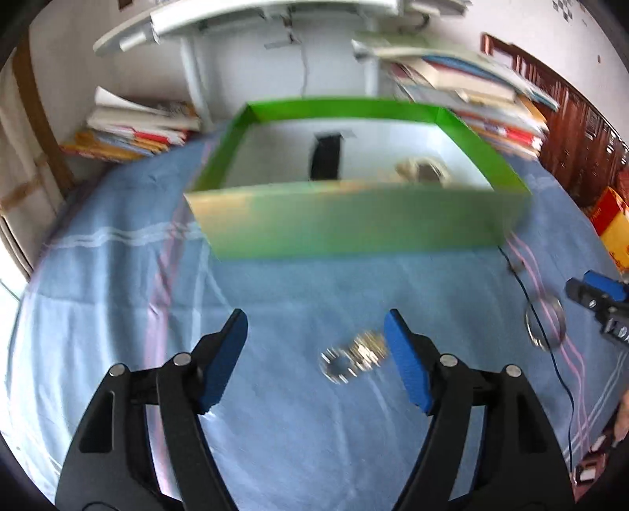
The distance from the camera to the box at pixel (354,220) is 16.3 centimeters.
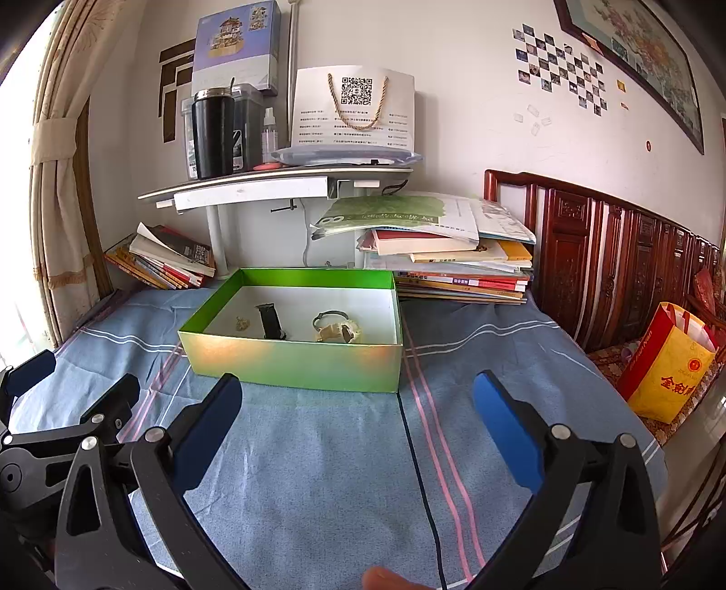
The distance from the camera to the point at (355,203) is 50.6 centimeters.
